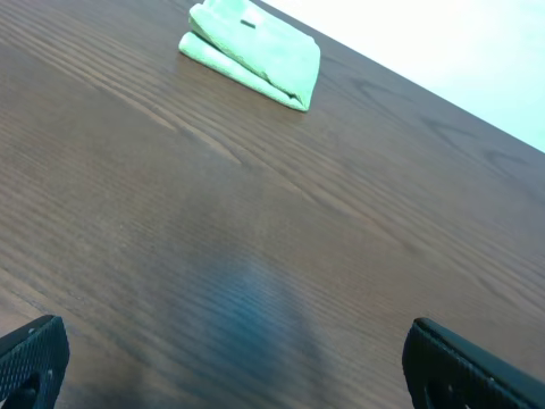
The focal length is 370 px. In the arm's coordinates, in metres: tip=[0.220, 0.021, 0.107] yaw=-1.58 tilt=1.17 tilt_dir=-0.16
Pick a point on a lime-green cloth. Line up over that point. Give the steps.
Lime-green cloth: at (241, 40)
Going straight down, the gripper lands: below the picture
Gap right in the picture ≈ 0.041 m
Gap up in the picture ≈ 0.363 m
Picture right, in the arm's axes = (cos(yaw), sin(yaw)) = (cos(-1.58), sin(-1.58)) = (-0.009, -1.000)
Picture up, in the arm's axes = (-sin(yaw), cos(yaw)) = (1.000, -0.009)
Move = gap right × picture right + gap up × picture up = 0.041 × (-0.009, -1.000) + 0.363 × (1.000, -0.009) = (0.363, -0.044) m
Target = tip + move = (0.220, 0.021) + (0.363, -0.044) = (0.583, -0.023) m
Length of the move = √(0.363² + (-0.044)²) = 0.366 m
Lined up already (within 0.02 m)? 0.366 ≥ 0.02, so no
